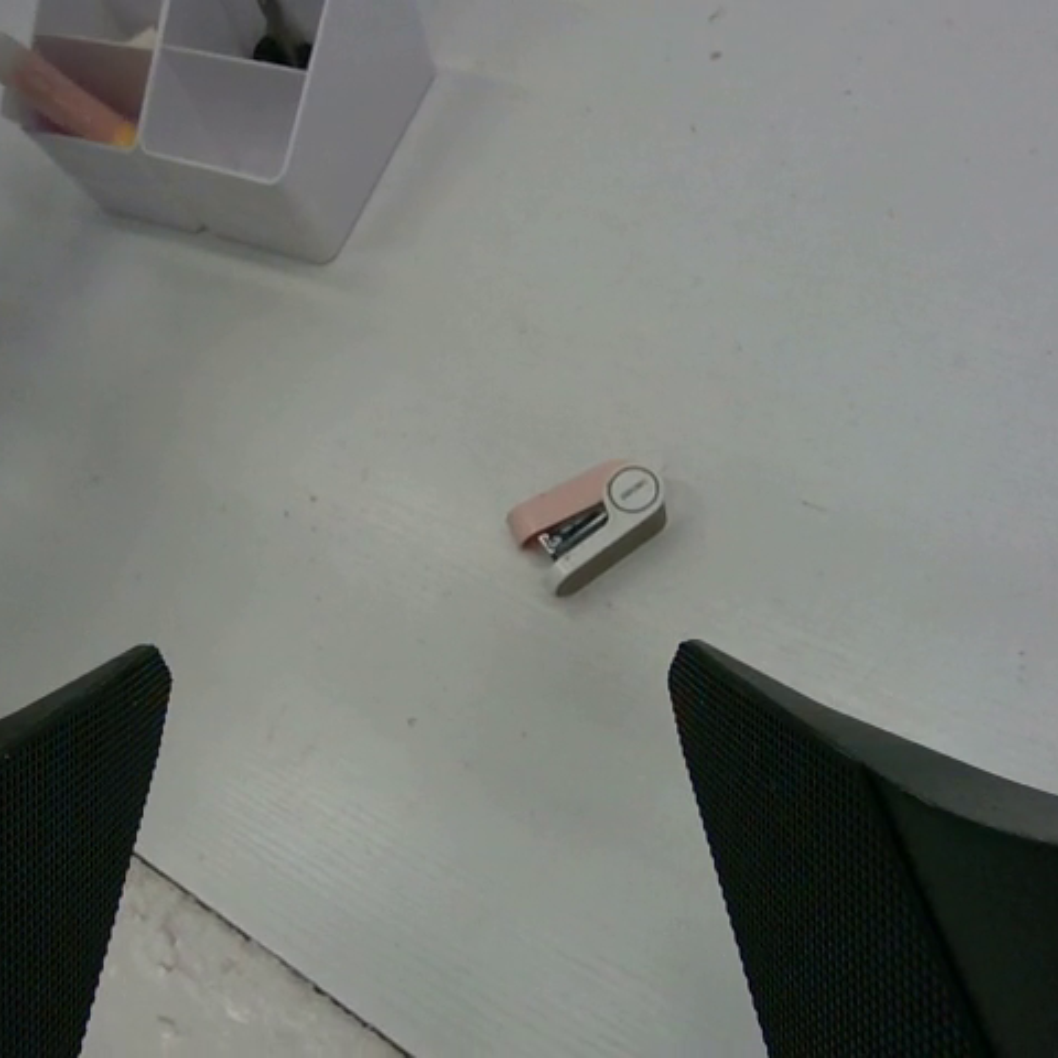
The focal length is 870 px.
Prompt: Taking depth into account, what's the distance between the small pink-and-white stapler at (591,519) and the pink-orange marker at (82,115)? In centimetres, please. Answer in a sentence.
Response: A straight line from the small pink-and-white stapler at (591,519) to the pink-orange marker at (82,115) would be 35.4 cm long.

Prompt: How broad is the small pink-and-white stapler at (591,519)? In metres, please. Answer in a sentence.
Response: The small pink-and-white stapler at (591,519) measures 0.039 m across.

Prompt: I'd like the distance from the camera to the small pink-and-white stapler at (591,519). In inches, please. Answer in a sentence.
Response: Looking through the camera, the small pink-and-white stapler at (591,519) is about 14.4 in away.

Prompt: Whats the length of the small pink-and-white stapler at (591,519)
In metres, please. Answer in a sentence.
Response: In the real world, the longest dimension of the small pink-and-white stapler at (591,519) is about 0.056 m.

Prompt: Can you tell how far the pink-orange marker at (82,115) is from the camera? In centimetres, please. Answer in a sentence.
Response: The pink-orange marker at (82,115) has a depth from the camera of 46.7 cm.

